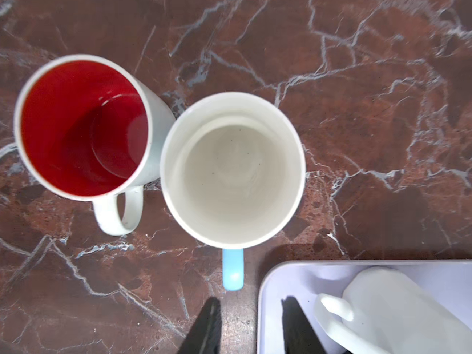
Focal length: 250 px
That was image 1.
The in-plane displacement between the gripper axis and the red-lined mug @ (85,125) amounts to 139 millimeters to the left and 28 millimeters up.
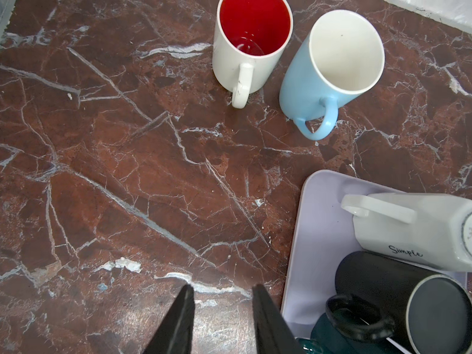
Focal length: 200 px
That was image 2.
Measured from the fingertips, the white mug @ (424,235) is 227 millimeters away.
